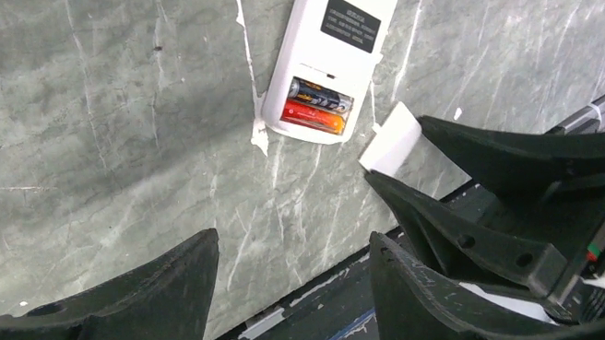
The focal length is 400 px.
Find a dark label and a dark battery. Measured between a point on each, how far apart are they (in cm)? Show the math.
Dark label: at (349, 24), depth ≈ 19.1 cm
Dark battery: at (305, 92), depth ≈ 19.5 cm
Gap across the image ≈ 3.8 cm
Depth gap = 19.5 - 19.1 = 0.4 cm
Straight-line distance = sqrt(gap across the image^2 + depth gap^2) = sqrt(3.8^2 + 0.4^2) = 3.8 cm
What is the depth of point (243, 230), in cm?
22.2
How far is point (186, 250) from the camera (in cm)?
11.9
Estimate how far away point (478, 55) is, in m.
0.297
